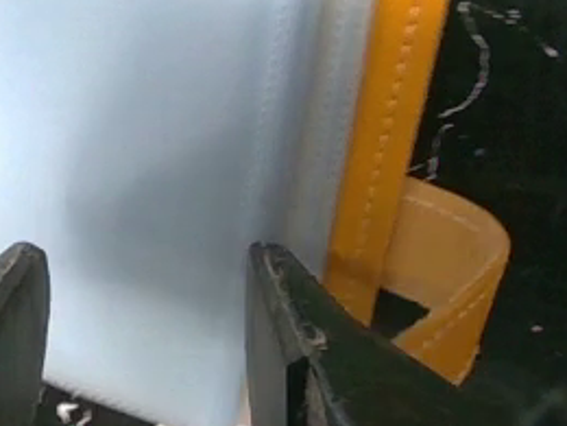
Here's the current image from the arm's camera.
(1) Is the point at <29, 396> nearer than 0.056 m to the camera or not?
Solution: No
(2) distance from camera to the point at <297, 365>?
Solution: 0.10 m
(3) Which is nearer to us in this shot, the point at <127, 302> or the point at <288, 326>?
Solution: The point at <288, 326>
(4) Work out how far the point at <310, 285> is from the camera's viewpoint.
Solution: 0.12 m
(5) Any idea how far the point at <97, 75> is from the point at <297, 365>?
Solution: 0.07 m
